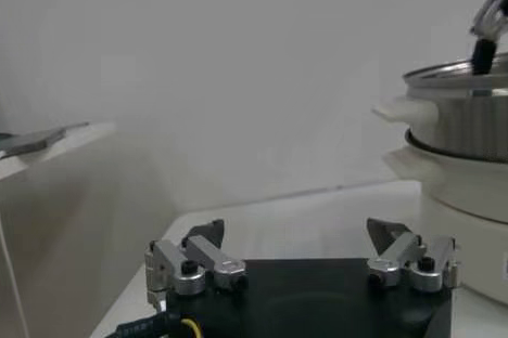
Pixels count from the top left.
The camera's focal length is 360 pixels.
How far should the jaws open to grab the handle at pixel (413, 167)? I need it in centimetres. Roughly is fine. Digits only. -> 3
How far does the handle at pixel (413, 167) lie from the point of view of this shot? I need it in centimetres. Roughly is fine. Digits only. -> 35
